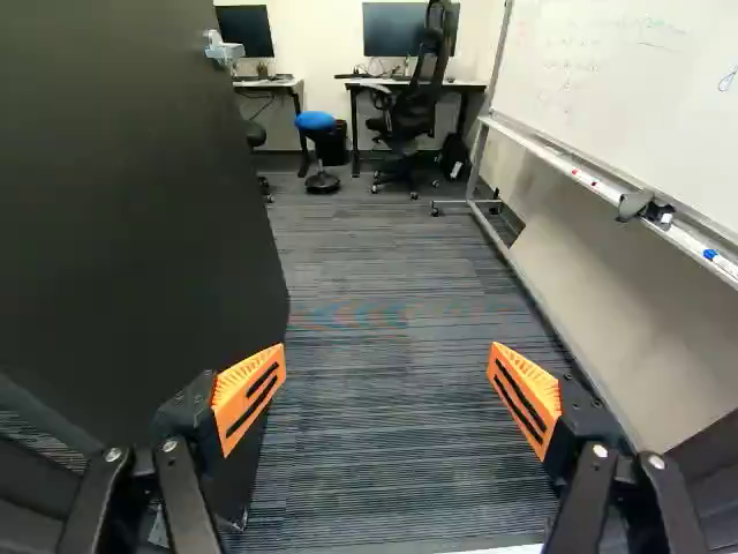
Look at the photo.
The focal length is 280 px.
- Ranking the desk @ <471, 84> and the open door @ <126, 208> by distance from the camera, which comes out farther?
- The desk.
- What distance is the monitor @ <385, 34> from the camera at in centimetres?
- 231 cm.
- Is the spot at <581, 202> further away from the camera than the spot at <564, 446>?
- Yes.
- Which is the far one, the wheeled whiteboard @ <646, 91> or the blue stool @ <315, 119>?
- The blue stool.
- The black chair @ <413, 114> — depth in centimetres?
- 214 cm.
